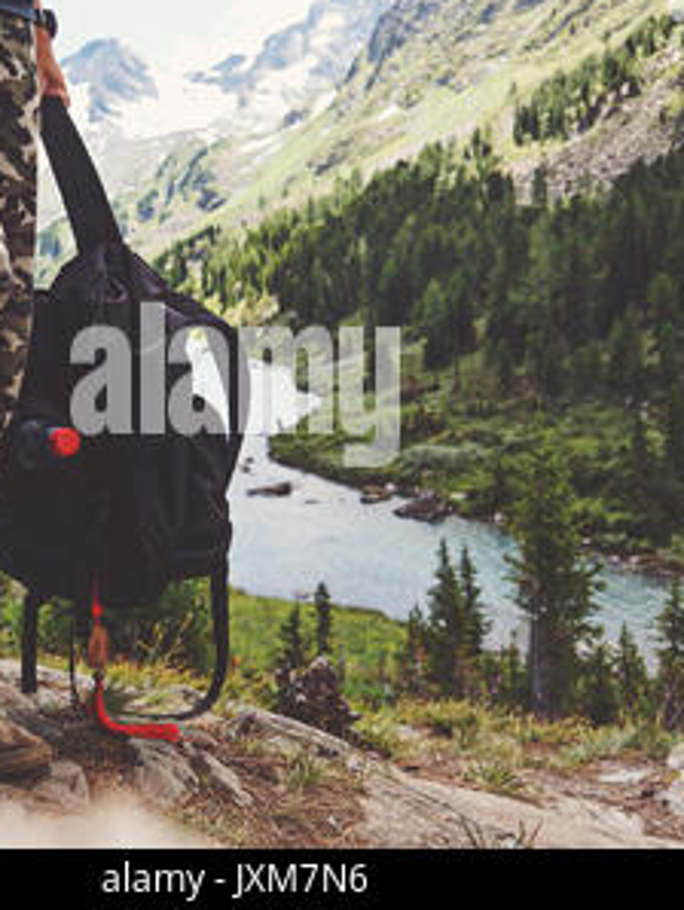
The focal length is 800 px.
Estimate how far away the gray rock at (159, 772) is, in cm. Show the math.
Endpoints: (131, 778), (199, 778)
Physical size ~ 24.6 cm
Size in the image = 199 - 131 = 68 px
Depth = focal length * physical size / size in the image = 800 * 24.6 / 68 = 289.4 cm
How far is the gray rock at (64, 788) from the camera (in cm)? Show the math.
Endpoints: (32, 791), (90, 791)
Physical size ~ 18.6 cm
Size in the image = 90 - 32 = 58 px
Depth = focal length * physical size / size in the image = 800 * 18.6 / 58 = 256.6 cm
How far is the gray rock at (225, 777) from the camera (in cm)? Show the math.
Endpoints: (197, 757), (253, 803)
Physical size ~ 27.2 cm
Size in the image = sqrt((253 - 197)**2 + (803 - 757)**2) = 72 px
Depth = focal length * physical size / size in the image = 800 * 27.2 / 72 = 302.2 cm
